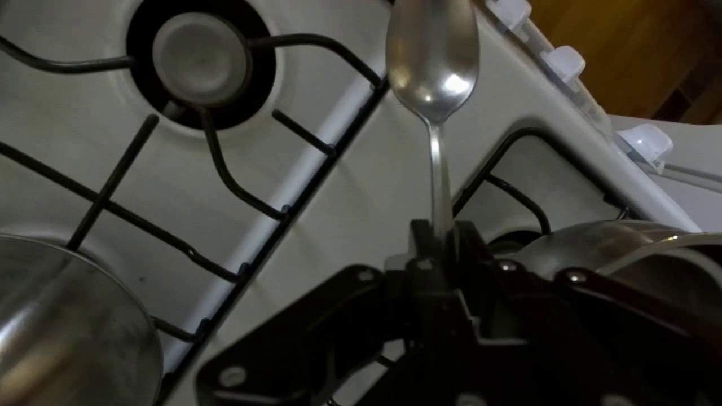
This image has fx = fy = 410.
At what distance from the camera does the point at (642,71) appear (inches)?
It's 54.4 in away.
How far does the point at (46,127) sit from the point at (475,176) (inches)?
I'd say 12.6 in.
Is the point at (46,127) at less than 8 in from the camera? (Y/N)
N
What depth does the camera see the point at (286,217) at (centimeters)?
The point at (286,217) sits about 30.3 cm away.
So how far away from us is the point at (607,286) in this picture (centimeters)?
11.5 cm from the camera.
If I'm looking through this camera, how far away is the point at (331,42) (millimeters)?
Depth: 262 mm.
